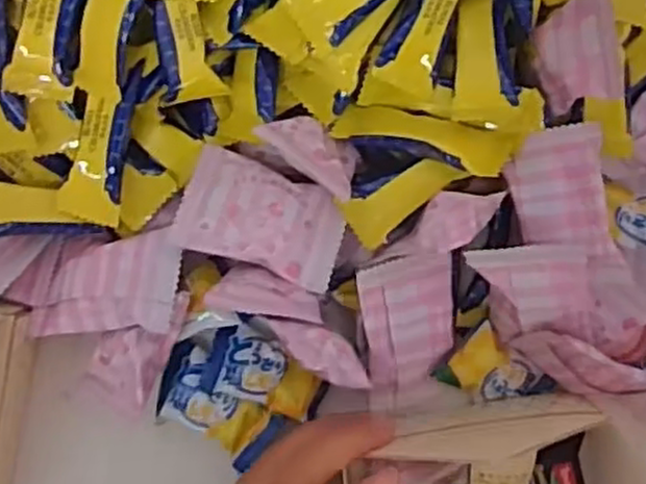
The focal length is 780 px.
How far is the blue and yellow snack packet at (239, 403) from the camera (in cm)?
32.9
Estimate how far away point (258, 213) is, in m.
0.302
